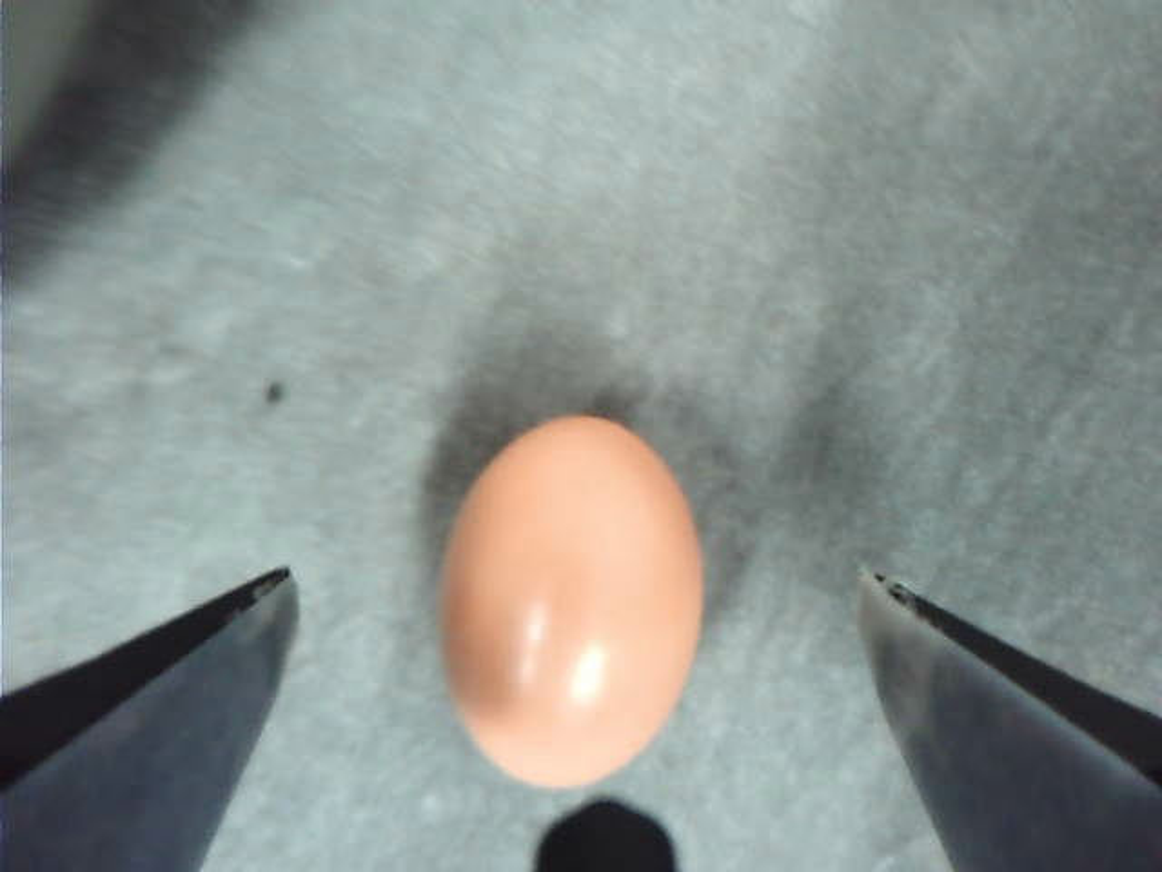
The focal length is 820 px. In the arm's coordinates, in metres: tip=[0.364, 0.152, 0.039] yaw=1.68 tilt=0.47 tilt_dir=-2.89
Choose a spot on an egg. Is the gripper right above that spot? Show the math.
Egg: pixel (572, 602)
Spot straight below the gripper: (594, 591)
Error right in the picture ≈ -0.002 m
Error up in the picture ≈ 0.000 m
Picture right, in the arm's axes = (cos(yaw), sin(yaw)) = (cos(1.68), sin(1.68)) = (-0.109, 0.994)
Picture up, in the arm's axes = (-sin(yaw), cos(yaw)) = (-0.994, -0.109)
Move = error right × picture right + error up × picture up = -0.002 × (-0.109, 0.994) + 0.000 × (-0.994, -0.109) = (0.000, -0.002) m
Goal = tip + move = (0.364, 0.152) + (0.000, -0.002) = (0.364, 0.150) m
Distance to move = √(0.000² + (-0.002)²) = 0.002 m
Lined up (within 0.02 m)? 0.002 < 0.02, so yes
